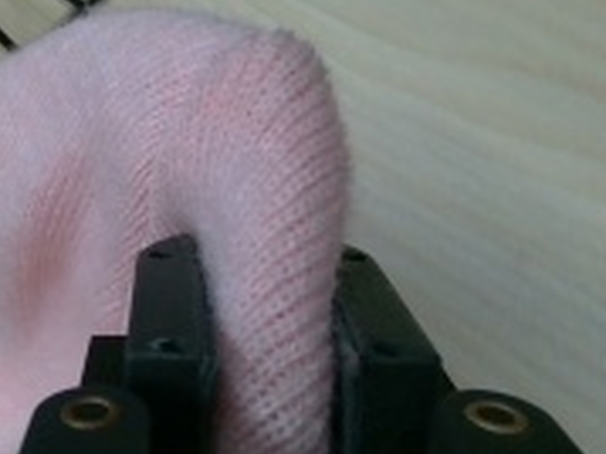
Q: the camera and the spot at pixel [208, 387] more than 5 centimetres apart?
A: Yes
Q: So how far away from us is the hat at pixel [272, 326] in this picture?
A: 8.4 centimetres
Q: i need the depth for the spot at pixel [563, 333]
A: 21.1 centimetres
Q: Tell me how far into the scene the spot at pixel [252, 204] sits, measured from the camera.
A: 8.9 centimetres
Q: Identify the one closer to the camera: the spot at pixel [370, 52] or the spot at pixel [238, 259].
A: The spot at pixel [238, 259]
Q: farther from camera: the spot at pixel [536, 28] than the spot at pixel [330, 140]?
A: Yes
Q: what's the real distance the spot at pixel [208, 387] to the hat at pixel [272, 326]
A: 1.0 centimetres
